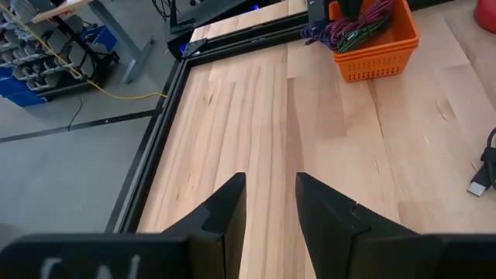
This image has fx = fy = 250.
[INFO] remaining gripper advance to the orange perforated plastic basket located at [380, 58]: 29.2 cm
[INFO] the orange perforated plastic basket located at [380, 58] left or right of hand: Right
